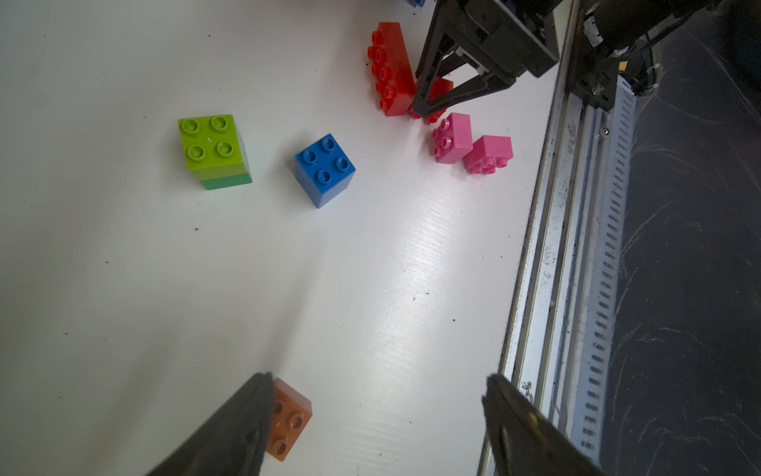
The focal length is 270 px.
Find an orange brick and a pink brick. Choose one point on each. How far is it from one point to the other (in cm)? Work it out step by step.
Orange brick: pixel (290, 416), depth ≈ 16.9 cm
Pink brick: pixel (452, 138), depth ≈ 23.5 cm
Gap across the image ≈ 22.4 cm
Depth gap = 23.5 - 16.9 = 6.6 cm
Total distance = sqrt(gap across the image^2 + depth gap^2) = sqrt(22.4^2 + 6.6^2) = 23.4 cm
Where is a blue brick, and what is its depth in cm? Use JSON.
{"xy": [326, 168], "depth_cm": 18.9}
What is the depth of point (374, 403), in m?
0.212
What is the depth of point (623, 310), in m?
0.299
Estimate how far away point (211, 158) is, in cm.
16.7
